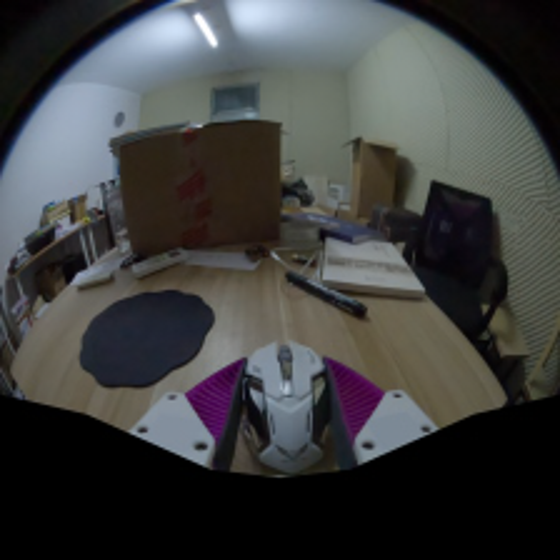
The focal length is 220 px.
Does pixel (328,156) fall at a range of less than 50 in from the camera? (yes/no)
no
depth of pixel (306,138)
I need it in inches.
123.0
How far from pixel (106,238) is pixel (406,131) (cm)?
379.4
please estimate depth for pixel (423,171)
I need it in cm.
142.1
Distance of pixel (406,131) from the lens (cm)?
147.5
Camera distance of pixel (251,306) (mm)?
298
